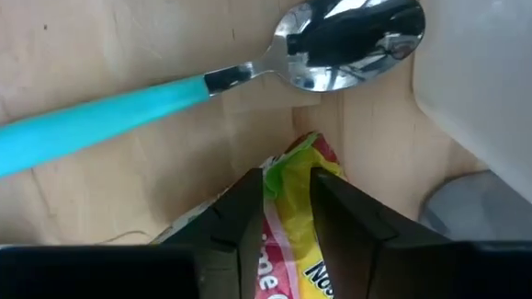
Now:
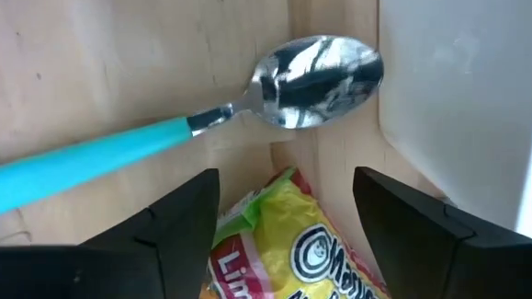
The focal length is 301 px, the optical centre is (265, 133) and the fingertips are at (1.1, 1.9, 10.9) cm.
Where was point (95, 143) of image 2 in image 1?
[107, 102]
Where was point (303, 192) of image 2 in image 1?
[327, 159]
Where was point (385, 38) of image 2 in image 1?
out of view
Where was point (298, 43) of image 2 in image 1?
out of view
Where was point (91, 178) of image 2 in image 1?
[103, 139]
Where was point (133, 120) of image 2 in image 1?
[147, 78]
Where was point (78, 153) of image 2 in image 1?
[90, 112]
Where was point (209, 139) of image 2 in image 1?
[228, 101]
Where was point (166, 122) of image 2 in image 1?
[182, 82]
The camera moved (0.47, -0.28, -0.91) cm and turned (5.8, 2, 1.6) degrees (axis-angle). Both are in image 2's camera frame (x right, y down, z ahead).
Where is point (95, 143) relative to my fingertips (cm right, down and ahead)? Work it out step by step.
In image 1: (107, 102)
Lens distortion: small
Corrected for the turn = (107, 102) rotated by (-5.8, -2, -1.6) degrees = (94, 137)
Shift in y = 137 - 143 = -6 px, too small to triangulate
Estimated depth ≈ 12.1 cm
Right of the camera = (x - centre x) * depth / focal length = (95 - 265) * 12.1 / 301 = -6.8 cm
Down from the camera = (y - centre y) * depth / focal length = (143 - 133) * 12.1 / 301 = 0.4 cm
From the fingertips = (right, down, depth) - fingertips = (-6.8, 0.4, 12.1) - (1.1, 1.9, 10.9) = (-7.9, -1.5, 1.2) cm
Would closing now pinch that exact spot? no
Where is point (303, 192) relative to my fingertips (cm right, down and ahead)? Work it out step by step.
In image 1: (327, 159)
Lens distortion: small
Corrected for the turn = (327, 159) rotated by (-5.8, -2, -1.6) degrees = (318, 188)
Shift in x = 318 - 303 = 15 px
Pixels from centre = 318 - 265 = 53 px
Depth = (focal length * move right - pixels from centre * move ahead) / shift = (301 * 0.47 - 53 * (-0.91)) / 15 = (141.47 - (-48.23)) / 15 = 189.7 / 15 = 12.6 cm
Right of the camera = (x - centre x) * depth / focal length = (303 - 265) * 12.6 / 301 = 1.6 cm
Down from the camera = (y - centre y) * depth / focal length = (192 - 133) * 12.6 / 301 = 2.5 cm
From the fingertips = (right, down, depth) - fingertips = (1.6, 2.5, 12.6) - (1.1, 1.9, 10.9) = (0.5, 0.6, 1.7) cm
Would closing now pinch that exact spot? maybe
